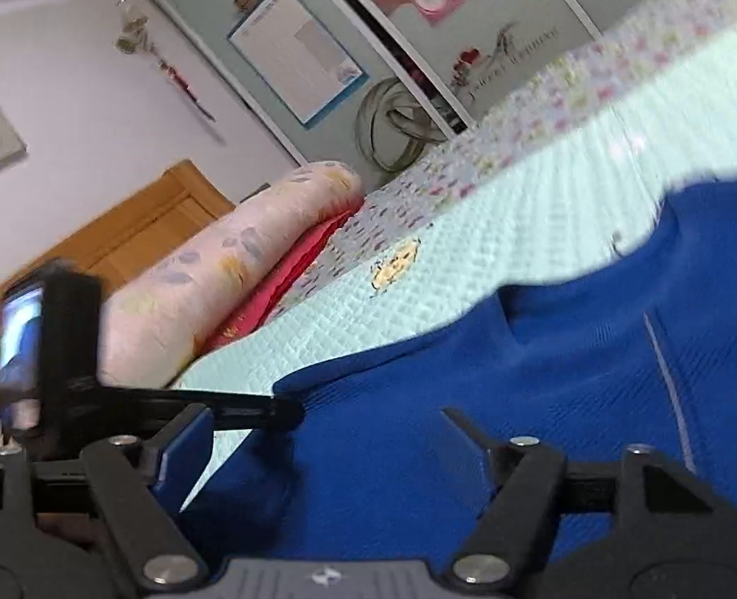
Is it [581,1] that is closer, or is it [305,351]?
[305,351]

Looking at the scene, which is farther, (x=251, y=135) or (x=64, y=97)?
(x=251, y=135)

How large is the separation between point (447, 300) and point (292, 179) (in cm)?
116.1

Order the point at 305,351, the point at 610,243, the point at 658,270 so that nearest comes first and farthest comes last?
the point at 658,270
the point at 610,243
the point at 305,351

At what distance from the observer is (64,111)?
168.7cm

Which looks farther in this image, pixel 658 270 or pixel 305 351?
pixel 305 351

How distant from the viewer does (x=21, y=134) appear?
150.9 centimetres

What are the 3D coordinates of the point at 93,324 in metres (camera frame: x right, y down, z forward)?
(-0.124, 0.012, 0.215)

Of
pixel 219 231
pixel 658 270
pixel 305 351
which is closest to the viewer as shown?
pixel 658 270

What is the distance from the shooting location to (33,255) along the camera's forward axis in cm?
140.5

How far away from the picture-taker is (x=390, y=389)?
0.32 metres

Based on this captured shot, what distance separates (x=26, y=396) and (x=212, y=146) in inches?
87.55

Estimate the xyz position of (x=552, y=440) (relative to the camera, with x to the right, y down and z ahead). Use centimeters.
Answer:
(7.9, 6.0, 21.1)

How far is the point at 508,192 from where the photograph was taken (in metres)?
0.59

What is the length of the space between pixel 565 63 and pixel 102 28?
6.782ft

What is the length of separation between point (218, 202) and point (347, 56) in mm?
952

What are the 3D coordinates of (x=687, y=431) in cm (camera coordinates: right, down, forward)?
(11.4, 4.7, 15.9)

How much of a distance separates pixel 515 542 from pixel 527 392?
20.0cm

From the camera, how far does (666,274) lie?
9.38 inches

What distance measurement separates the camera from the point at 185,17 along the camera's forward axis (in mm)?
2328

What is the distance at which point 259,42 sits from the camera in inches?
90.42

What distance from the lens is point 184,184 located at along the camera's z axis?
1761 millimetres

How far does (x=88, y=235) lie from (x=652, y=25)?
1.53 meters
